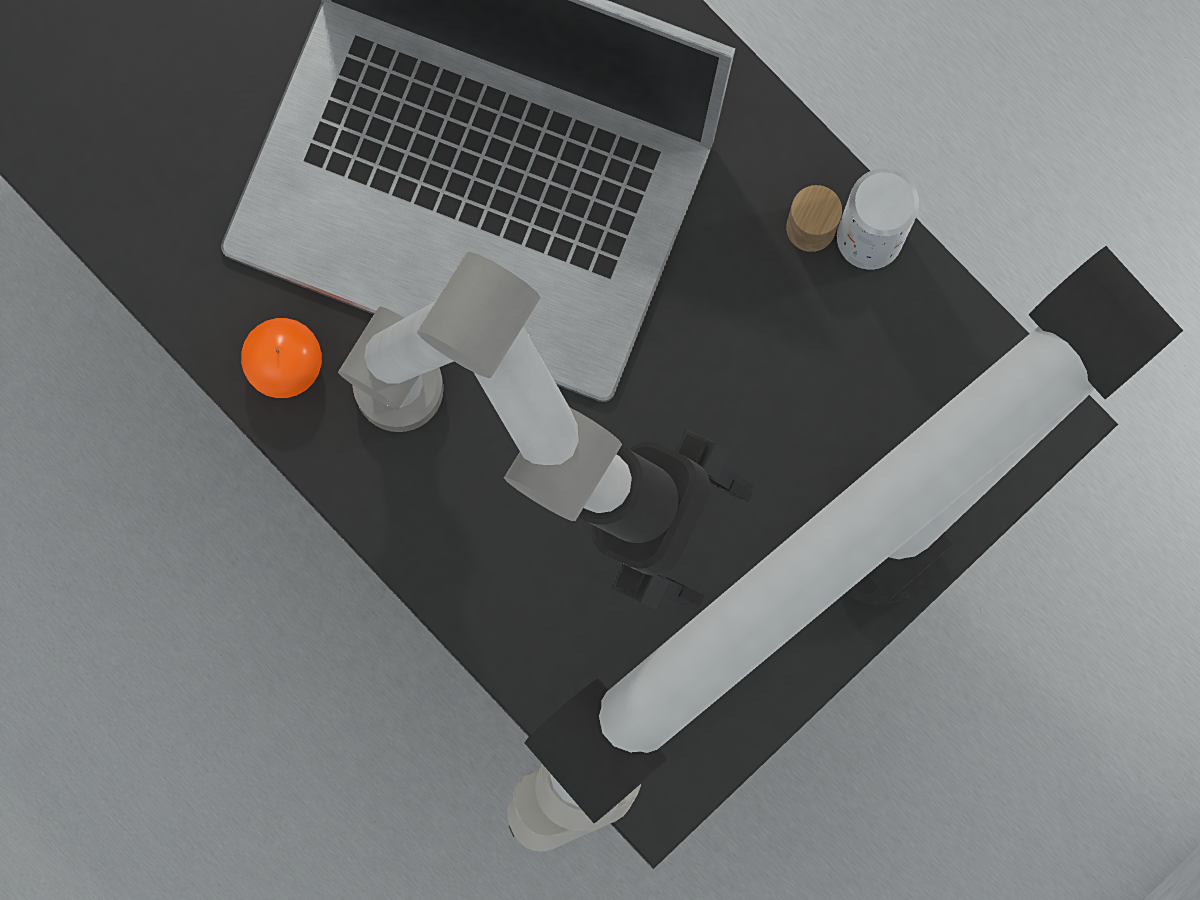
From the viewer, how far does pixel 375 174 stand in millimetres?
2573

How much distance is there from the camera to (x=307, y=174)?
2573 millimetres

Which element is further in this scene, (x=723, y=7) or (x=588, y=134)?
(x=723, y=7)

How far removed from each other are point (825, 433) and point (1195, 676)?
0.753m

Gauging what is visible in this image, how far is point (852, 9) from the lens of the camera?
3.244 metres

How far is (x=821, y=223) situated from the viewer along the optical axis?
251.6 cm

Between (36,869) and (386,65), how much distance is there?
0.965m

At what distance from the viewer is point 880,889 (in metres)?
3.119

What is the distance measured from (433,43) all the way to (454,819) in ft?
2.855

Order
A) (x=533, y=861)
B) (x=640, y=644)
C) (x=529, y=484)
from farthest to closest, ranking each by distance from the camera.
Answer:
(x=533, y=861) → (x=640, y=644) → (x=529, y=484)

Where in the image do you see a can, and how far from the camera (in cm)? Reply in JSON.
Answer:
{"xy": [877, 218], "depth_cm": 244.5}

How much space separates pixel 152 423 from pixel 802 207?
90.9 cm

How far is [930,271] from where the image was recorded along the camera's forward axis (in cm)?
257.6

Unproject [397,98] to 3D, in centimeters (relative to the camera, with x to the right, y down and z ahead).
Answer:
(-16.2, -28.1, 258.3)

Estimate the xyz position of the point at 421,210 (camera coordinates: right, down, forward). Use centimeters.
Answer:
(-14.2, -19.1, 256.9)

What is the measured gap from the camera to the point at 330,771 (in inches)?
123.33

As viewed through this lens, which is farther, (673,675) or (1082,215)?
(1082,215)

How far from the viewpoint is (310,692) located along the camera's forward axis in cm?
314.3
